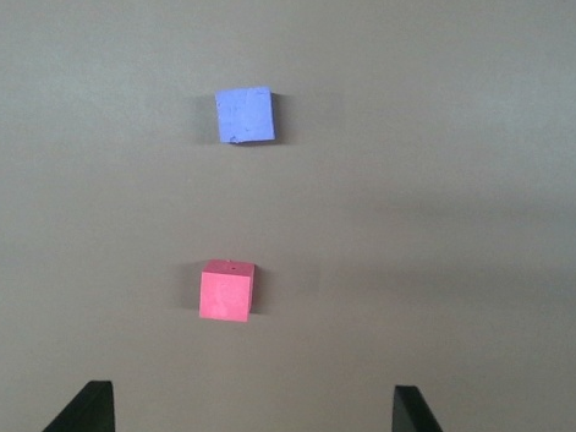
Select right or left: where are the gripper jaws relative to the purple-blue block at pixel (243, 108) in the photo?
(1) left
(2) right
(2) right
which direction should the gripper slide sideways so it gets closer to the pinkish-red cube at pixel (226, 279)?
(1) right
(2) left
(2) left
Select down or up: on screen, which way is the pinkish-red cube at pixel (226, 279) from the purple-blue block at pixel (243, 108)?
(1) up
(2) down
(2) down
